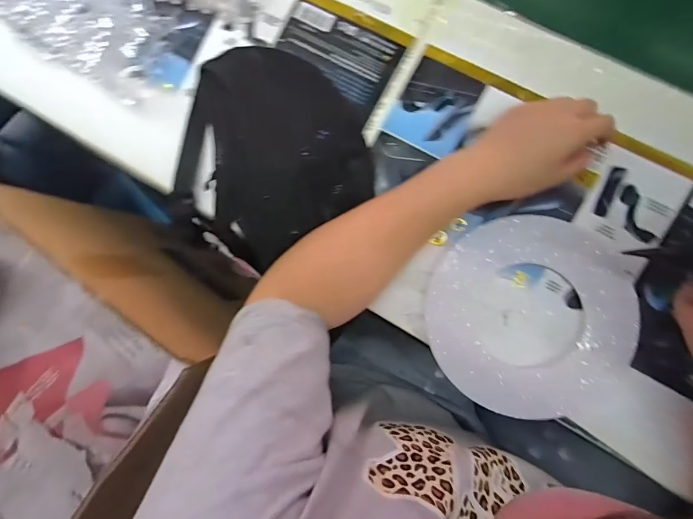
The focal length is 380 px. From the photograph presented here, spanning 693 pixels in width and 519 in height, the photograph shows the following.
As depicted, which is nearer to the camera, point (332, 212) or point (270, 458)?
point (270, 458)

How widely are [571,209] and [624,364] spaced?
0.156 metres

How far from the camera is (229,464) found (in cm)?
21.4

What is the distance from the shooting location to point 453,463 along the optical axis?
12.07 inches

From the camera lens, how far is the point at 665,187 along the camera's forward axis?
1.190 feet

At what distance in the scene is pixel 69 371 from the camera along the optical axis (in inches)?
16.05

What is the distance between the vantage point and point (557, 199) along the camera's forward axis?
1.215ft

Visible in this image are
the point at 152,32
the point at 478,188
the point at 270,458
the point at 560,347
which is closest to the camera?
the point at 270,458

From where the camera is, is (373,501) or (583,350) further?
(583,350)

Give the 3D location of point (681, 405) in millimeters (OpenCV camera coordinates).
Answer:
(310, 135, 349)

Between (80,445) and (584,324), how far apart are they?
53.1 cm

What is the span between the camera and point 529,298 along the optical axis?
0.379 meters

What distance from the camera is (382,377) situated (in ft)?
1.659

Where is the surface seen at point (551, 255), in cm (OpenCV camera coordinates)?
(20.6, -0.4, 37.9)

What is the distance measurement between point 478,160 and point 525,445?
14.19 inches

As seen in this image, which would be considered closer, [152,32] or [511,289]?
[511,289]

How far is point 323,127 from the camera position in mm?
392

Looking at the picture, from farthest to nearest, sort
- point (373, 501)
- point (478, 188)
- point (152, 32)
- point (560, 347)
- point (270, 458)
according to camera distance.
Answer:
1. point (152, 32)
2. point (560, 347)
3. point (478, 188)
4. point (373, 501)
5. point (270, 458)

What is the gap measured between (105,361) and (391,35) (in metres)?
0.466

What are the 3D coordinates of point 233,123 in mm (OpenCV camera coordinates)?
(-113, -136, 378)

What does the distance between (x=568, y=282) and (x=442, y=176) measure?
6.51 inches

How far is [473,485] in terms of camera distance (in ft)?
1.001

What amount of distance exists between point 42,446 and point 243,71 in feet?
1.477
